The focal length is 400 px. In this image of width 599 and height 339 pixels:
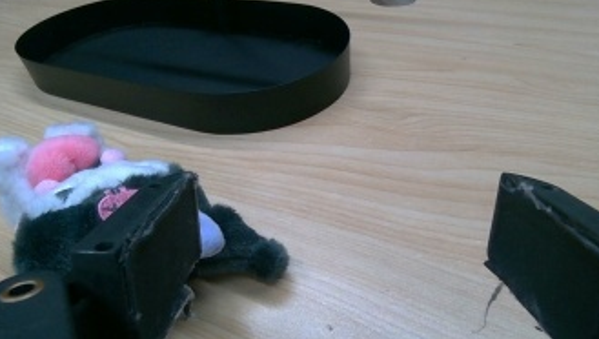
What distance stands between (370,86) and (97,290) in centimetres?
25.7

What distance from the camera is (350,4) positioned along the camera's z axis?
433mm

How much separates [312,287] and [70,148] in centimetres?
12.0

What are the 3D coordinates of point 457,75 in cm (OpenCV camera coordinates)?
(11.9, -7.0, 29.4)

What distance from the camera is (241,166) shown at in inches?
9.18

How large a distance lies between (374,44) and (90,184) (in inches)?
10.79

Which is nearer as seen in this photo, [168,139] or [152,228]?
[152,228]

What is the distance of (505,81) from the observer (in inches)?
11.12

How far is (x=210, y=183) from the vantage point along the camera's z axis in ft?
0.73

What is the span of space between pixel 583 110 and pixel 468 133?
81 millimetres

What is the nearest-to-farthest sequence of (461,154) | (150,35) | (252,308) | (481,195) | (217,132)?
(252,308) < (481,195) < (461,154) < (217,132) < (150,35)

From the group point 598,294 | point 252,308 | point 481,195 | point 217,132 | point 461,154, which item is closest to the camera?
point 598,294

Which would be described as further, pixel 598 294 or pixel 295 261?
pixel 295 261

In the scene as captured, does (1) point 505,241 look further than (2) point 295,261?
No

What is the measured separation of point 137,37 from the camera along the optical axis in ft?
1.31

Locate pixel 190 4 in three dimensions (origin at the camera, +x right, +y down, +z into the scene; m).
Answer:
(-0.108, -0.163, 0.398)

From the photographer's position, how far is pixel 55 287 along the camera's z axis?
60 mm

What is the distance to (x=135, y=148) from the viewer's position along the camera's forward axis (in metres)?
0.26

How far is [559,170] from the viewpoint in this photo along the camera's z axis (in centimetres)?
20.7

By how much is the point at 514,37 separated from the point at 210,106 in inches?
10.55

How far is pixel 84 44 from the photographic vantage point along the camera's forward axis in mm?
400

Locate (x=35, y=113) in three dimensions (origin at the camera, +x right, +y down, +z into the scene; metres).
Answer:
(-0.201, -0.042, 0.307)

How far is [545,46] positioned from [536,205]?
0.31 metres
